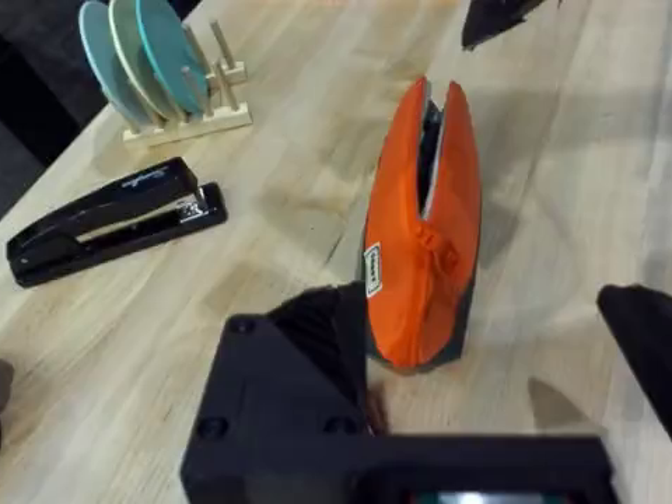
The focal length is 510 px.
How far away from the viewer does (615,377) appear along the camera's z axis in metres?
0.337

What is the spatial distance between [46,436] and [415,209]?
1.023 feet

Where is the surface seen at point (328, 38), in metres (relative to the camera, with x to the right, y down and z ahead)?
(-0.008, -0.241, 0.581)

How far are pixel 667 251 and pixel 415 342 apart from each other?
0.223 metres

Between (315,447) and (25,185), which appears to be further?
(25,185)

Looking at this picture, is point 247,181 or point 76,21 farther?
point 76,21

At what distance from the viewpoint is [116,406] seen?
38.6 centimetres

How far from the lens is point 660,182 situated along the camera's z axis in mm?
414

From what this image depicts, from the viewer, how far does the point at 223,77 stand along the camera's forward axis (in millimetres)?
483

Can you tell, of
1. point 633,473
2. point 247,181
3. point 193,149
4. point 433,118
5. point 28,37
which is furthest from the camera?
point 28,37

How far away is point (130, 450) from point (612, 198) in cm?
42.1

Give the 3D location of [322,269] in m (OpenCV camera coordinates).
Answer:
(-0.010, 0.014, 0.421)

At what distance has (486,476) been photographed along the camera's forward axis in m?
0.077

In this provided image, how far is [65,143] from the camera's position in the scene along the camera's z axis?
1486 millimetres

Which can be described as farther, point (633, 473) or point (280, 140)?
point (280, 140)

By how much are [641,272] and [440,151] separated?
0.615 ft

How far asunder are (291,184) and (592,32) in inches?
14.05

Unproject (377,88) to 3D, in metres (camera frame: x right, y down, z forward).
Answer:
(0.043, -0.168, 0.525)

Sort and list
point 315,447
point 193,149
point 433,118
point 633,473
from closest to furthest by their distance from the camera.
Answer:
point 315,447 < point 633,473 < point 433,118 < point 193,149

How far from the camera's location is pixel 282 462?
0.274 feet

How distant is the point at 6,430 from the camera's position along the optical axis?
39.0 centimetres

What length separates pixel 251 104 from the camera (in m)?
0.540

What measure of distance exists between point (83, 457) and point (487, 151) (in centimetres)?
40.6
